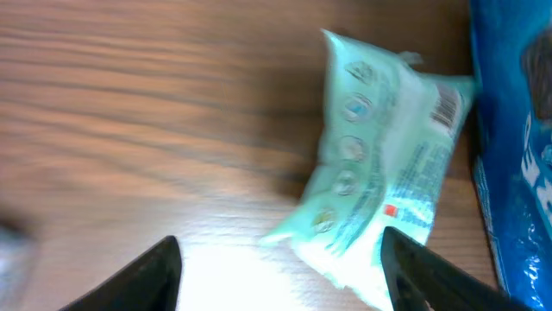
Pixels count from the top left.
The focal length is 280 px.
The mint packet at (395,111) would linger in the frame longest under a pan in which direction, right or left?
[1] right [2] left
1
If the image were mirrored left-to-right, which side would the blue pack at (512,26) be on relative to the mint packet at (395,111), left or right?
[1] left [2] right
1
